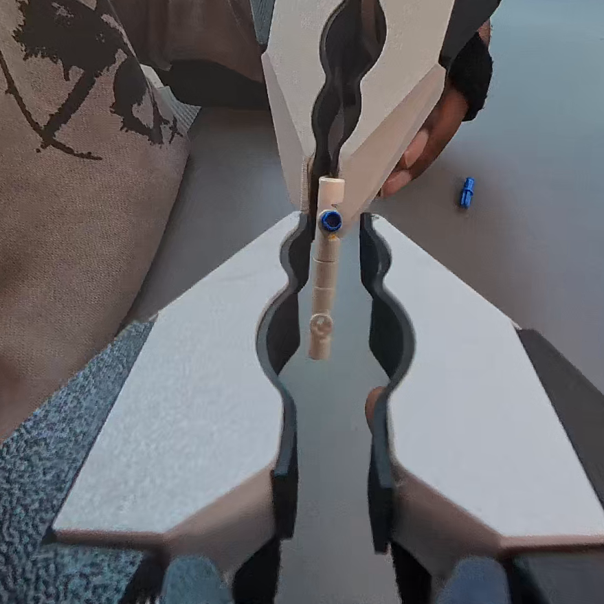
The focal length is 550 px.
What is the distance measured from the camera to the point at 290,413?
8.0 cm

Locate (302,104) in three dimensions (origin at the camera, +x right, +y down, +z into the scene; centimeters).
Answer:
(0.1, -6.3, 17.1)

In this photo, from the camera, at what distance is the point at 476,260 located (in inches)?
9.47

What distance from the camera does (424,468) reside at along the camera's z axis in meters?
0.071

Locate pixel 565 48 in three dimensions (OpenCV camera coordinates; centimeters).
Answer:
(15.6, -14.9, 30.5)

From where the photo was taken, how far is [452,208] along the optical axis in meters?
0.263

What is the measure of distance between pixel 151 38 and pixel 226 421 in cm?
38.5

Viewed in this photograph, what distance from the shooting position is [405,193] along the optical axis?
0.280 m

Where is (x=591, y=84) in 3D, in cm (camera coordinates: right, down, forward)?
(15.7, -11.7, 28.1)

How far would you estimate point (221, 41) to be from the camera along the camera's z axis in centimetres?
35.6

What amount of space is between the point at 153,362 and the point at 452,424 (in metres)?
0.047

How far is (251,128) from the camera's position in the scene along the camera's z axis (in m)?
0.362

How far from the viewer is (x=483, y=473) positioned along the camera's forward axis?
0.230ft

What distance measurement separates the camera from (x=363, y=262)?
0.424 ft
